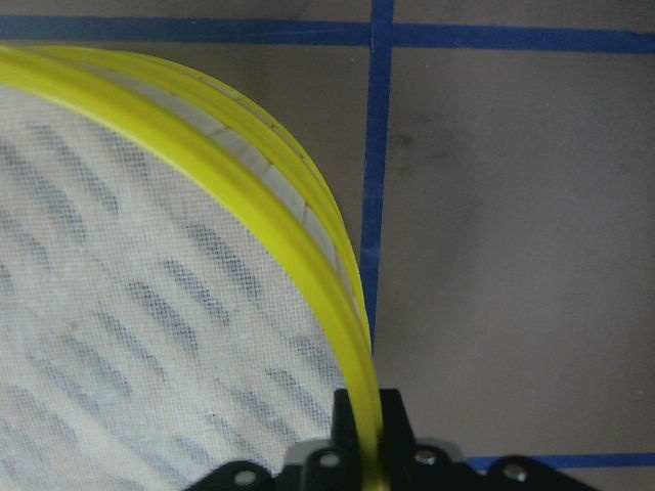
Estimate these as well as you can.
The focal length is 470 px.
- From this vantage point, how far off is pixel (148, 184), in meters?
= 0.140
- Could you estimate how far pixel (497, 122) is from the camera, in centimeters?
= 22.8
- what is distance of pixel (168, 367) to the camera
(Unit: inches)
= 6.3
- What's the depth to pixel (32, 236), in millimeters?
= 146
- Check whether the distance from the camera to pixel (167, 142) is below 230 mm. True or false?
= True.
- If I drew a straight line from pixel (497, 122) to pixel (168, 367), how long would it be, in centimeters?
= 18.2
